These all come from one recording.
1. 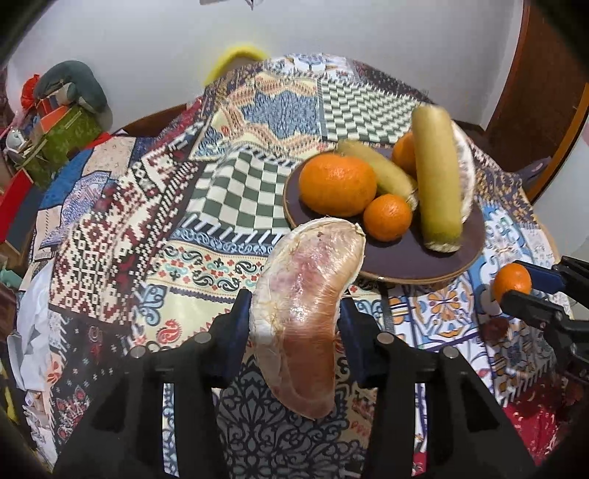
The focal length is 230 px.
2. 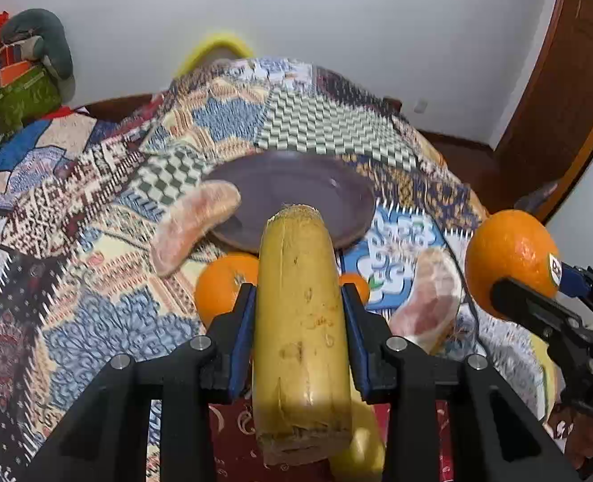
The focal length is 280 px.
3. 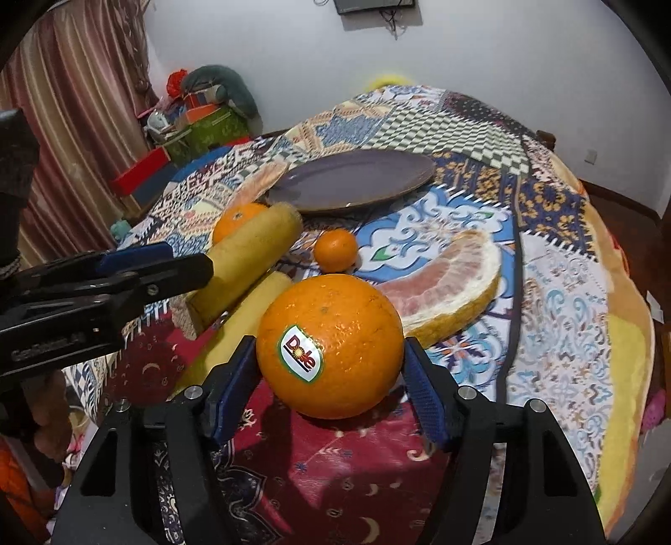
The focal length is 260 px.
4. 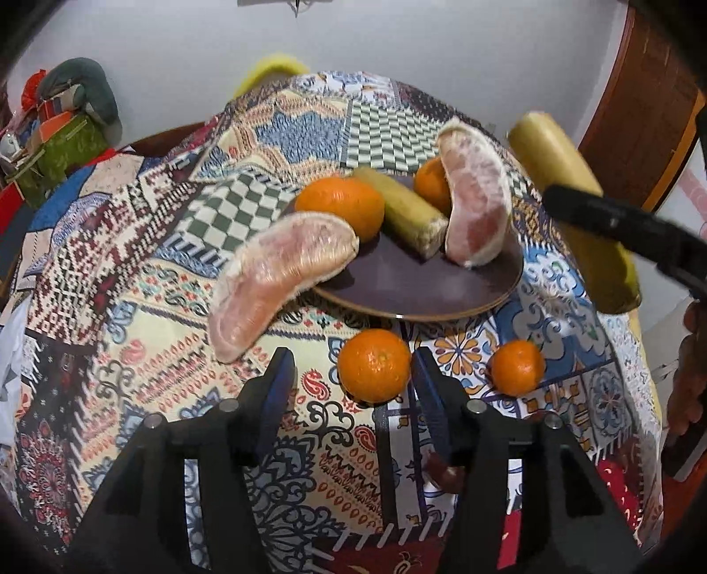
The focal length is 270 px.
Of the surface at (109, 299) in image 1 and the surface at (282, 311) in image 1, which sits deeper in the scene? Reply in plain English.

It's the surface at (109, 299) in image 1.

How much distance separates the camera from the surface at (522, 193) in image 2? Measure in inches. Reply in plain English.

58.9 inches, roughly.

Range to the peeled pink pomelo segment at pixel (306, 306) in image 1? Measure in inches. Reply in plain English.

It's roughly 4.0 inches from the lens.

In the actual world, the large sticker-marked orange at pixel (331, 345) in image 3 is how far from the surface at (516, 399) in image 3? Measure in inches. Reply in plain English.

4.4 inches or so.

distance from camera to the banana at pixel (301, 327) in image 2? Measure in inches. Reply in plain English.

The depth is 3.5 inches.

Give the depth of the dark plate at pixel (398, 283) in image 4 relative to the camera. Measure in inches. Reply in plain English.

It's roughly 7.0 inches from the lens.

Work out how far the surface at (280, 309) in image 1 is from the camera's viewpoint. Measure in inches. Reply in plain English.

3.9 inches from the camera.

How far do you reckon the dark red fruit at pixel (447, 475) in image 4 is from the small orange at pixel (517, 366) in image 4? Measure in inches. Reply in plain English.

Roughly 2.7 inches.

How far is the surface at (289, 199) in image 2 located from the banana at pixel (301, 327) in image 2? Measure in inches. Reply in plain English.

approx 9.0 inches

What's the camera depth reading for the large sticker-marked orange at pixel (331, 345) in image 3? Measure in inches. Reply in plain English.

Looks like 3.4 inches.

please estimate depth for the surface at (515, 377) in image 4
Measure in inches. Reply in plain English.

Maybe 4.9 inches.

